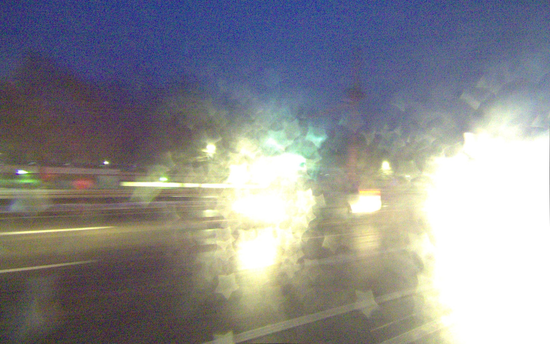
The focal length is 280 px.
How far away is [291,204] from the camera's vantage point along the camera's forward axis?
302 inches

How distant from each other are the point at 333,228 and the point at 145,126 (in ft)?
111

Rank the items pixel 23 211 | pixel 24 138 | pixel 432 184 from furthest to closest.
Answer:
pixel 432 184 → pixel 24 138 → pixel 23 211

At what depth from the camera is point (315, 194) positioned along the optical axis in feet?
26.5

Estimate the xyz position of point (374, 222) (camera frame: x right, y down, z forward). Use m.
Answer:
(3.12, 1.48, 9.06)

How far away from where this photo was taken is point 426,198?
19.3 meters

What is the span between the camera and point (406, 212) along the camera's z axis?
11270 millimetres

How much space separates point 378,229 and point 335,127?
13.7 meters

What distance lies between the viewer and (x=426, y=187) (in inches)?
782

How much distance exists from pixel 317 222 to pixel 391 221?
253 cm

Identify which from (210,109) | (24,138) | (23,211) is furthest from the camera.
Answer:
(210,109)

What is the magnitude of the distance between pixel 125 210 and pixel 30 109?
56.4 feet

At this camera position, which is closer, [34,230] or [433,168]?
[34,230]

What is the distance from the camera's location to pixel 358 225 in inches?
345

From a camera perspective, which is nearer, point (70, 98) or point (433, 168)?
point (70, 98)

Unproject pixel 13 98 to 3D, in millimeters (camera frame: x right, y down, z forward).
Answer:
(-18496, -5098, 19768)

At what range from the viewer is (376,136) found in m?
37.1

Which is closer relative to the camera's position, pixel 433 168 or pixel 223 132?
pixel 223 132

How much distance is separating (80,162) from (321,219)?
200 ft

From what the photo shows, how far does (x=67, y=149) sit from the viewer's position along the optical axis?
120ft

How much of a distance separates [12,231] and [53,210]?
3810 millimetres

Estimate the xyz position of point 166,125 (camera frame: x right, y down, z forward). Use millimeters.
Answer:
(-14306, -6094, 36604)

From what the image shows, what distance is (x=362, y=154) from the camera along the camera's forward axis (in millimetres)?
37247
